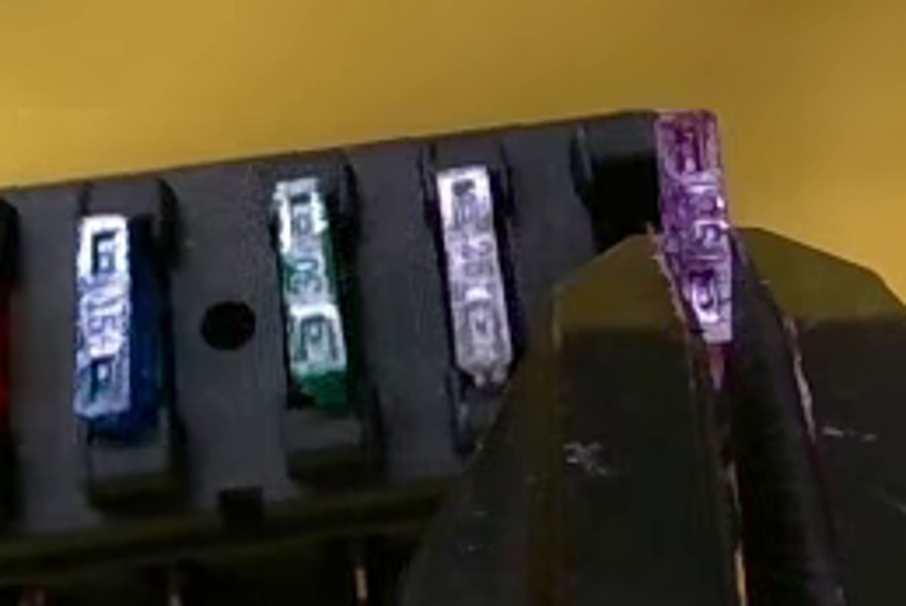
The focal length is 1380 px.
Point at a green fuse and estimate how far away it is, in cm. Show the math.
Pixel: (316, 341)
Opposite edges: (301, 179), (323, 409)
Apparent size = sqrt((323 - 301)^2 + (409 - 179)^2) = 231 px
Physical size ≈ 2.1 cm
Distance = focal length * physical size / apparent size = 1380 * 2.1 / 231 = 12.5 cm
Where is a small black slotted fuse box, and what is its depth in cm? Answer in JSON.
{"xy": [68, 429], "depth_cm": 11.9}
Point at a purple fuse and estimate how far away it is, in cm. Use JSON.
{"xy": [690, 162], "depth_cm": 11.3}
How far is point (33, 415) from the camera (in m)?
0.12
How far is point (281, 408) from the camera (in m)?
0.12
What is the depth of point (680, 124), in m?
0.12
